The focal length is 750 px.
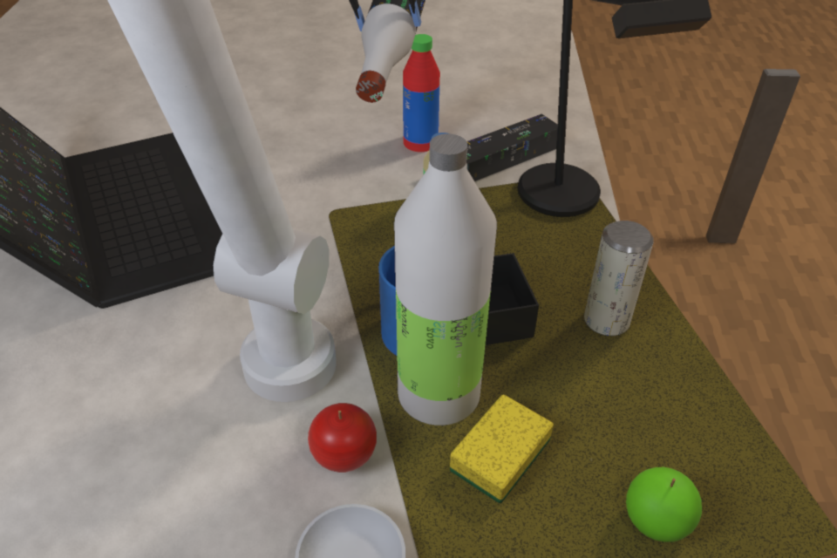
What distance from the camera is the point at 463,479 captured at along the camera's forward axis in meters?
0.72

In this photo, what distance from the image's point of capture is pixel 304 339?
770 mm

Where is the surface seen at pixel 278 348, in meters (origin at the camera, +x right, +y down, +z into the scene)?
(-0.143, 0.071, 0.761)

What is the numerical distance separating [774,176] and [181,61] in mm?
2391

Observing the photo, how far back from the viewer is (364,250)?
970 mm

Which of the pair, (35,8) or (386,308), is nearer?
(386,308)

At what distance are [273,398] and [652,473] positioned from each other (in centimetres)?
38.4

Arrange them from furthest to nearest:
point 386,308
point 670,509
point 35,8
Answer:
1. point 35,8
2. point 386,308
3. point 670,509

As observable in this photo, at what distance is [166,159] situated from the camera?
1.10 meters

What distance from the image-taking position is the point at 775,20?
3.35 m

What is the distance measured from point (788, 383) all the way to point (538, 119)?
1109mm

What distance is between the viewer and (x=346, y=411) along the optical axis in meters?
0.71

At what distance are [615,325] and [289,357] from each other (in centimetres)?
36.6

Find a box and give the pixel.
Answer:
[510, 146]

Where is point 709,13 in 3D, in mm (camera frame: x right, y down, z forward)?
(282, -258, 724)

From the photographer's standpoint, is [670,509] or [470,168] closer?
[670,509]

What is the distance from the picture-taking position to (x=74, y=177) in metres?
1.07

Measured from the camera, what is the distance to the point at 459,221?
0.60 m
